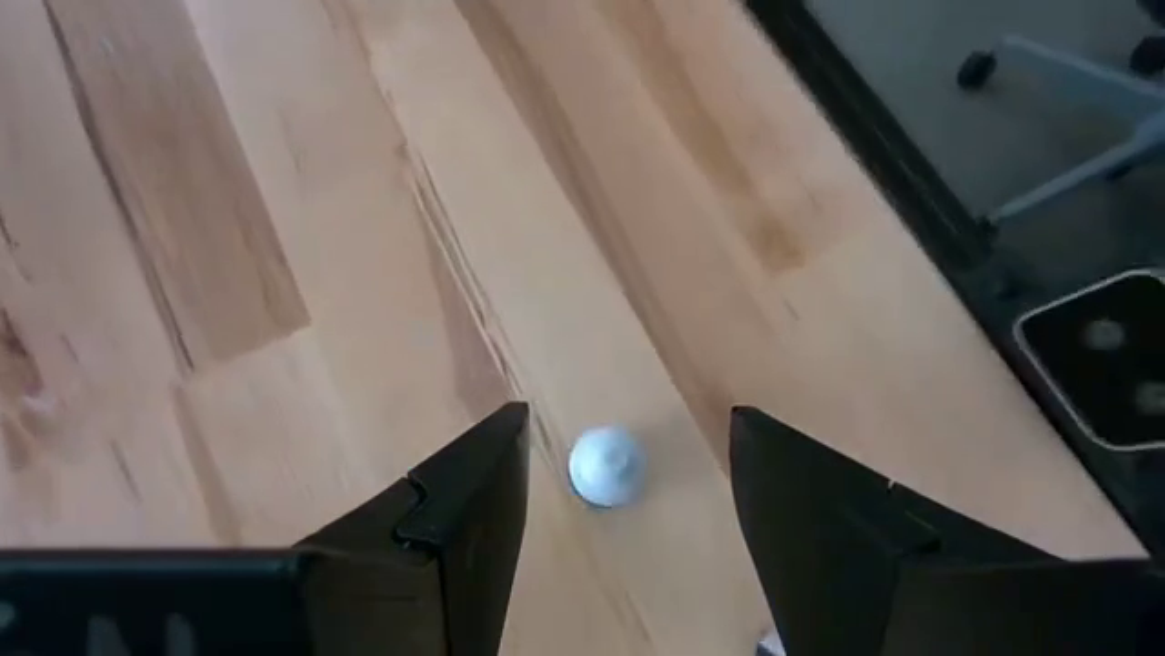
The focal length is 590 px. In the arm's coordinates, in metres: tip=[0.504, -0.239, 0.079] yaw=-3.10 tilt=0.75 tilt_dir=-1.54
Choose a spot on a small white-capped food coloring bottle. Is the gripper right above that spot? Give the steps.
Small white-capped food coloring bottle: at (605, 463)
Going straight down, the gripper lands at: (635, 452)
Error right in the image ~ -0.007 m
Error up in the image ~ -0.003 m
Image right, in the arm's axes = (cos(yaw), sin(yaw)) = (cos(-3.10), sin(-3.10)) = (-0.999, -0.042)
Image up, in the arm's axes = (-sin(yaw), cos(yaw)) = (0.042, -0.999)
Move = error right * image right + error up * image up = -0.007 * (-0.999, -0.042) + (-0.003) * (0.042, -0.999) = (0.007, 0.003) m
Target = tip + move = (0.504, -0.239) + (0.007, 0.003) = (0.511, -0.236) m
Distance to move = sqrt(0.007**2 + 0.003**2) = 0.008 m
Lined up (within 0.02 m)? 0.008 < 0.02, so yes
